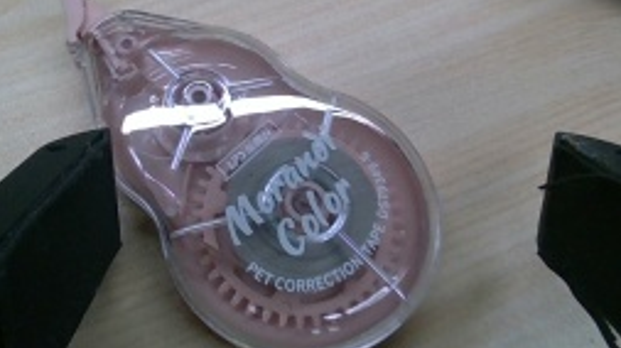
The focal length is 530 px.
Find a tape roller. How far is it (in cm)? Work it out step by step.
Position in the image: (273, 226)
Opposite edges: (91, 105), (423, 295)
Apparent span = sqrt((423 - 91)**2 + (295 - 105)**2) = 383 px
True span ~ 7.6 cm
Depth = focal length * true span / apparent span = 530 * 7.6 / 383 = 10.5 cm
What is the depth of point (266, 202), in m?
0.100
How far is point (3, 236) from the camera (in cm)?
6.1
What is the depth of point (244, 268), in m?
0.097
